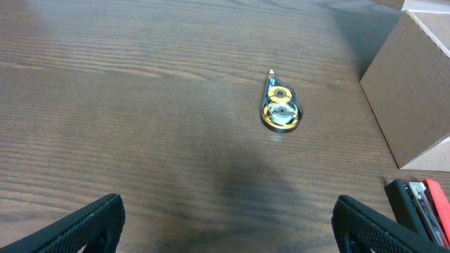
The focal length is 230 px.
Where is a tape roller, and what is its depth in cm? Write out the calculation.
Position in the image: (282, 111)
Edge pixels: (263, 98), (300, 105)
Span in pixels = √((300 - 263)² + (105 - 98)²) = 38 px
Actual span ≈ 4.4 cm
Depth = focal length × actual span / span in pixels = 230 × 4.4 / 38 = 26.6 cm
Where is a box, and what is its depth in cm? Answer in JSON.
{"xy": [405, 81], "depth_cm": 22.6}
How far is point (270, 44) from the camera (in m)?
0.358
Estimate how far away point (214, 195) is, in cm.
21.0
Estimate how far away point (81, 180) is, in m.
0.215
